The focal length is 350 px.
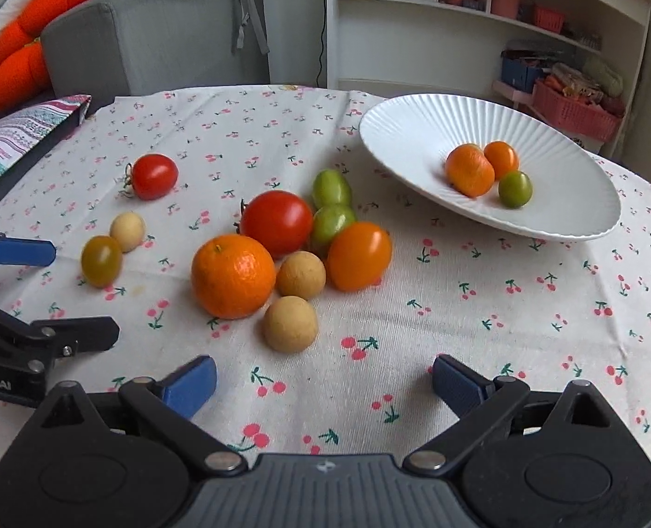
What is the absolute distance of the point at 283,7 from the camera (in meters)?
0.968

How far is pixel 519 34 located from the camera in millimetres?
951

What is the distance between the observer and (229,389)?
5.70 inches

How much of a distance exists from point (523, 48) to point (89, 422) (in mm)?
1474

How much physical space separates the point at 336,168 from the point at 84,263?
20.0 cm

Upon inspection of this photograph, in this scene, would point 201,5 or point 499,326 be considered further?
point 201,5

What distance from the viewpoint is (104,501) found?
1.40 inches

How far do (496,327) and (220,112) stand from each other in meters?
0.356

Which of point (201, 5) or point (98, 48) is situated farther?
point (201, 5)

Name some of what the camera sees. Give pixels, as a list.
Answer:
- patterned pillow (6, 145)

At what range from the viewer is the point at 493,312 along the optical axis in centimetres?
17.2

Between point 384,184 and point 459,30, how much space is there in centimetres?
119.3

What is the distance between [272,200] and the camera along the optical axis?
0.612 ft

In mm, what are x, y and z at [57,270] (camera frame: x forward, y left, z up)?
(197, 196, -2)

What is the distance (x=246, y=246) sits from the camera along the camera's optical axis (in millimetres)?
159

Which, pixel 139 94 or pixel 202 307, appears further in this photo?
pixel 139 94

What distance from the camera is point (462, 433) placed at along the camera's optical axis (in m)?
0.061

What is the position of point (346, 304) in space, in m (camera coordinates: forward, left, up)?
(0.179, -0.011, -0.021)
